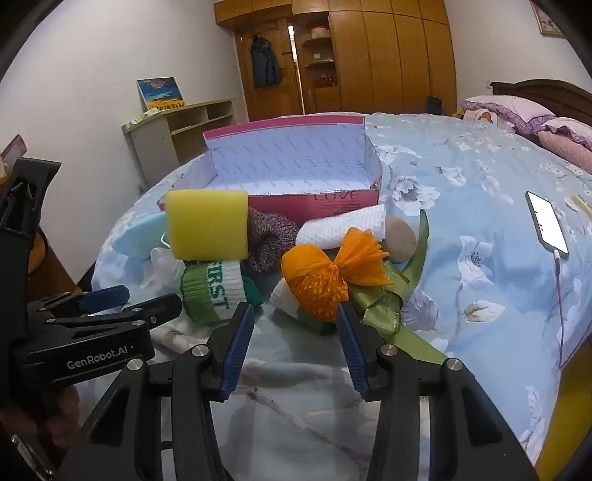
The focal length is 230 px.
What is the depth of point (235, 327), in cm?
9.3
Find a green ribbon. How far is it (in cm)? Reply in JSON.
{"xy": [392, 322], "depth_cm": 13.9}
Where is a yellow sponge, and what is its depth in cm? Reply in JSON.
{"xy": [207, 222], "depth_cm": 16.4}
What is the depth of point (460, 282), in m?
0.165
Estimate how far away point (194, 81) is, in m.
1.752
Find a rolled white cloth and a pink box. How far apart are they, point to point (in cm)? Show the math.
Rolled white cloth: at (340, 226), depth ≈ 18.8 cm
Pink box: at (333, 207), depth ≈ 22.1 cm
Offset across the image ≈ 2.2 cm
Depth offset = 22.1 − 18.8 = 3.3 cm
Distance = √(offset across the image² + depth offset²) = √(2.2² + 3.3²) = 4.0 cm
